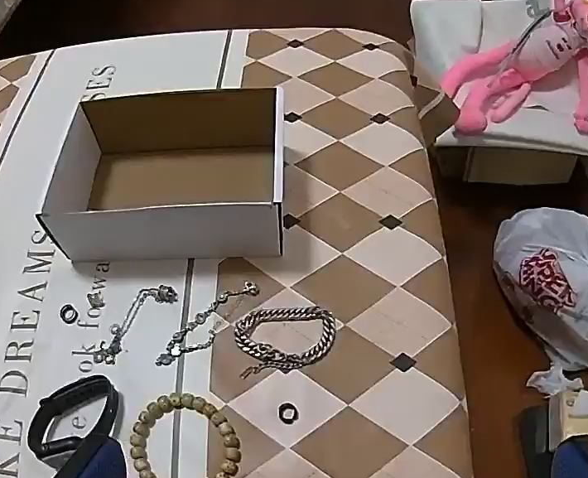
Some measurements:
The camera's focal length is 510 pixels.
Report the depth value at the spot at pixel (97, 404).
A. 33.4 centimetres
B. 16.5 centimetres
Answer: A. 33.4 centimetres
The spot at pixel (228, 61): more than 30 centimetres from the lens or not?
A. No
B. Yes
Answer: B. Yes
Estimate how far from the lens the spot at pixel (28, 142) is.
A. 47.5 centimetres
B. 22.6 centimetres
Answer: A. 47.5 centimetres
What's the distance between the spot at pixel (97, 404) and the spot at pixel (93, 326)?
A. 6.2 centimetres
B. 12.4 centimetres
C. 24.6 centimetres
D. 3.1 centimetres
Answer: A. 6.2 centimetres
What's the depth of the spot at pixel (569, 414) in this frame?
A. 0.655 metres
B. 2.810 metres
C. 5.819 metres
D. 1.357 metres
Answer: A. 0.655 metres
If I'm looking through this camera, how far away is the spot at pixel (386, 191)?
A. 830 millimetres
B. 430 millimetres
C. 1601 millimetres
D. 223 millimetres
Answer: B. 430 millimetres
